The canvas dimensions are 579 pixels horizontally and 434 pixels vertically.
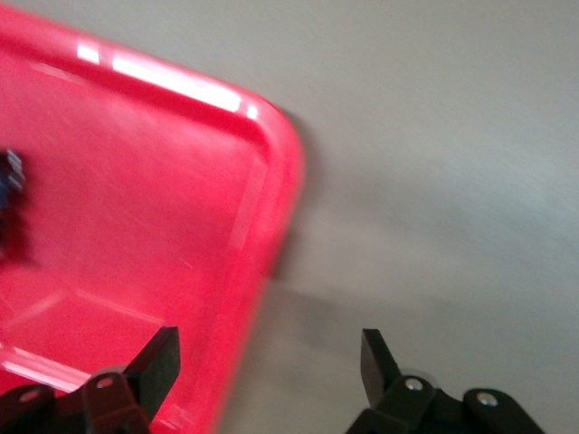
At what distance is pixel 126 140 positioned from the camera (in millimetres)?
212

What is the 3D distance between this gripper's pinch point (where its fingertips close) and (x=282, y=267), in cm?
6.8

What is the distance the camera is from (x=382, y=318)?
227mm

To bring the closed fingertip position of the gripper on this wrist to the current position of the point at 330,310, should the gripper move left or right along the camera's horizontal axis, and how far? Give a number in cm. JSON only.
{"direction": "right", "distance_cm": 3.5}

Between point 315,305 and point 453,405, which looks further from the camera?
point 315,305

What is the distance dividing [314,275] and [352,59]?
0.425 ft

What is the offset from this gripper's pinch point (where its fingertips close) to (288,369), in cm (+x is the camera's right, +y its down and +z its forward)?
(0.7, 3.9, 7.5)

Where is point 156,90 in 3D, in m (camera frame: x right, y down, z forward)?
(-0.072, -0.069, 0.185)

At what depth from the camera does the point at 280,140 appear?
0.175m

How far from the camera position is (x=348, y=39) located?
19.2 centimetres

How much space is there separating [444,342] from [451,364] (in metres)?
0.018

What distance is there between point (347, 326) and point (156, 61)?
0.189 m

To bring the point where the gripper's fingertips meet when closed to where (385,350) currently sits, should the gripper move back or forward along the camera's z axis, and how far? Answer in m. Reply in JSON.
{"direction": "back", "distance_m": 0.032}

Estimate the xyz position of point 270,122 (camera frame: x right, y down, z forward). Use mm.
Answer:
(-11, -48, 172)

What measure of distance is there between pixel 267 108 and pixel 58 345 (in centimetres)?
22.5

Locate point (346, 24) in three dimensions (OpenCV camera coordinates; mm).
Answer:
(30, -107, 191)

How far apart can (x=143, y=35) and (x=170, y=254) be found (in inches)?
5.15

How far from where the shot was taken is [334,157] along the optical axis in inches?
8.12

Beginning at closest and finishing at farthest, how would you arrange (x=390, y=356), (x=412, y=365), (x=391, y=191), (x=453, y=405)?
1. (x=453, y=405)
2. (x=390, y=356)
3. (x=391, y=191)
4. (x=412, y=365)

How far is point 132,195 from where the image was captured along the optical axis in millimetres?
219

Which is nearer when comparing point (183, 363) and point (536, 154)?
point (536, 154)

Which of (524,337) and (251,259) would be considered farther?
(524,337)

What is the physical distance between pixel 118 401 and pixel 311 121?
16.3cm

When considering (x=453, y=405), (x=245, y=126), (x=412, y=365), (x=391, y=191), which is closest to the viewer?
(x=453, y=405)

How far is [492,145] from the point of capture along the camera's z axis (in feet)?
0.652

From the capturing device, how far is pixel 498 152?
19.9 cm

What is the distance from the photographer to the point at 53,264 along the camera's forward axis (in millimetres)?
234
